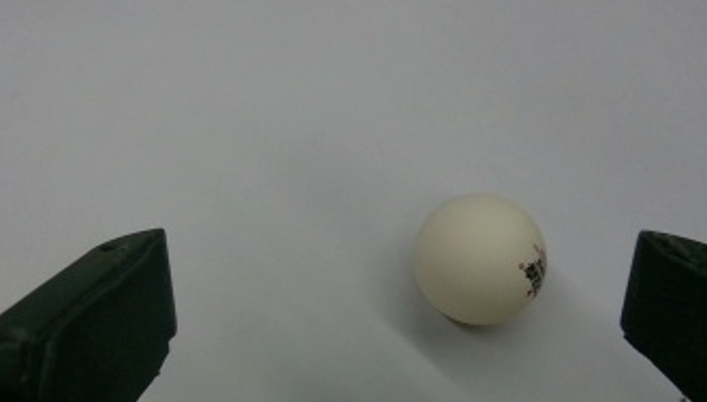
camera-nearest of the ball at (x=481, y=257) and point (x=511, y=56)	the ball at (x=481, y=257)
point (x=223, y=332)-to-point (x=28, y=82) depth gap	4.8cm
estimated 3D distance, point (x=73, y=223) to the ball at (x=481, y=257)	13.5cm
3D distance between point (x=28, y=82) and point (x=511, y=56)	20.9cm
